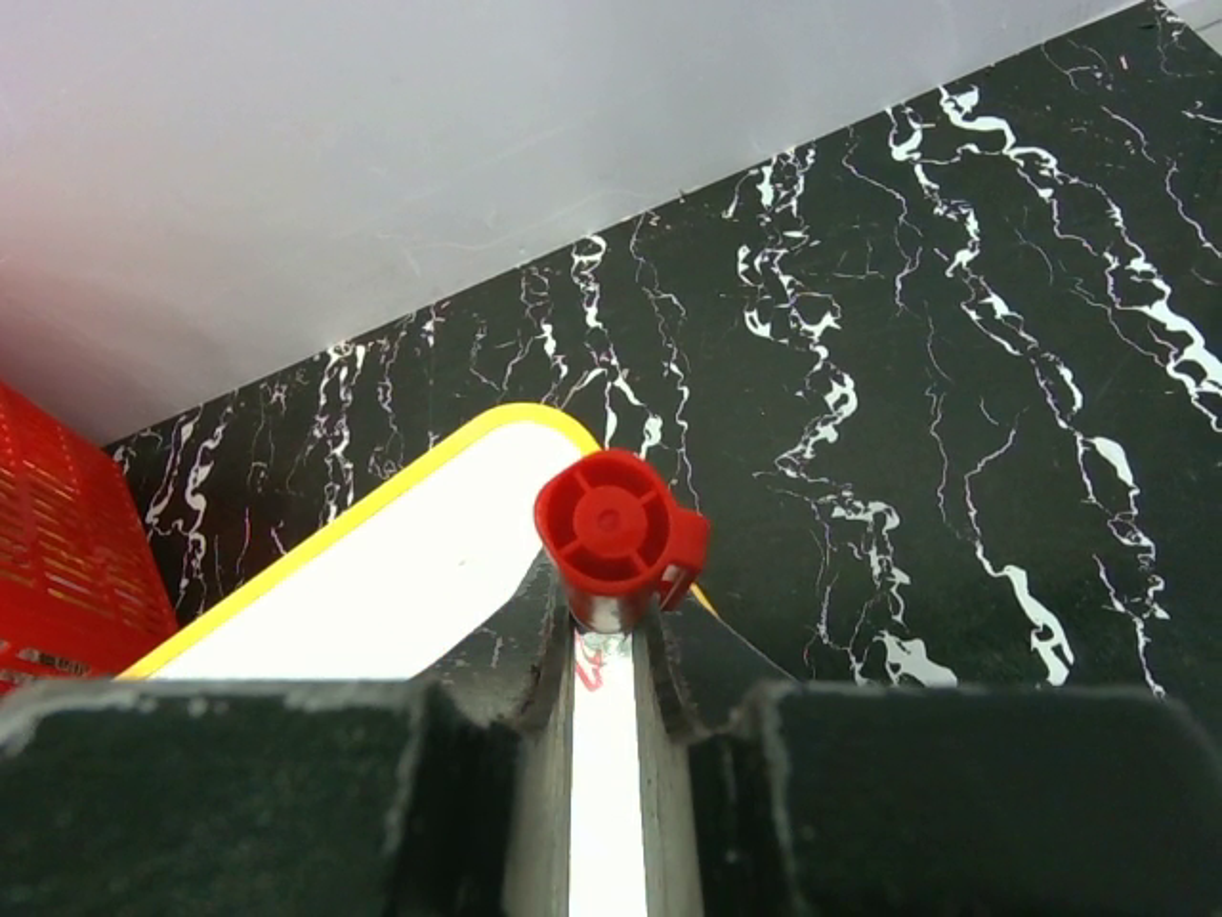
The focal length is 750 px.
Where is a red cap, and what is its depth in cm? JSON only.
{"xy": [621, 543], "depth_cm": 8.5}
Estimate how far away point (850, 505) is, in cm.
36.7
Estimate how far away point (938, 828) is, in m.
0.031
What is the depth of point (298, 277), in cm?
54.2
